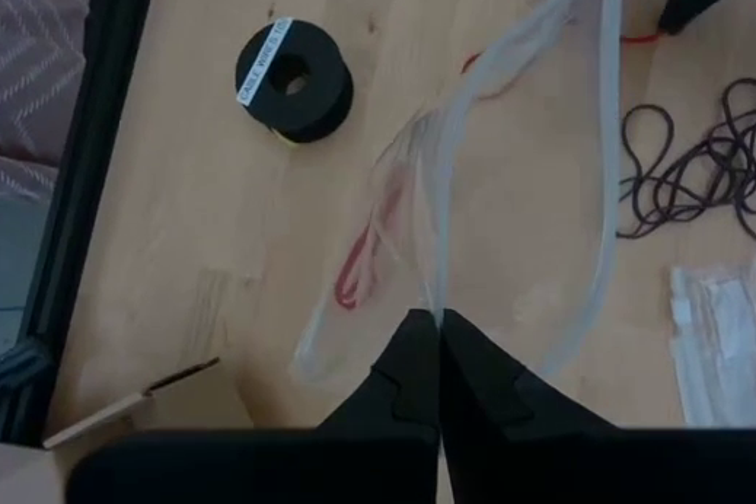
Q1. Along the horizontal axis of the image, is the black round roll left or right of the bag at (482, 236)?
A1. left

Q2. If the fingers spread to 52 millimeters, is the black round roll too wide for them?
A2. Yep

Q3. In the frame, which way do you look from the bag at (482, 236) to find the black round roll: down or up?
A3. up

